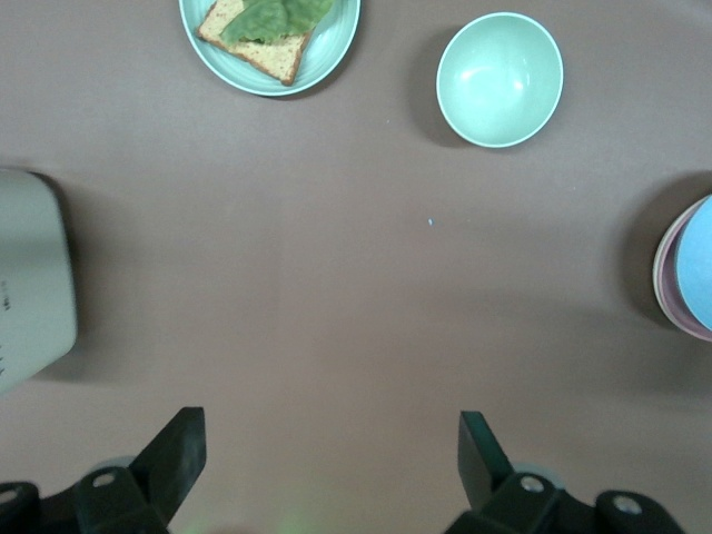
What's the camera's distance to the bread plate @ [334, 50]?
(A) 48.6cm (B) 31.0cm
(A) 48.6cm
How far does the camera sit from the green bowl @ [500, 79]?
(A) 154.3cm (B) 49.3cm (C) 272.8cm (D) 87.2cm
(B) 49.3cm
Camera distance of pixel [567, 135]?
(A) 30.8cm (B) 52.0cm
(B) 52.0cm
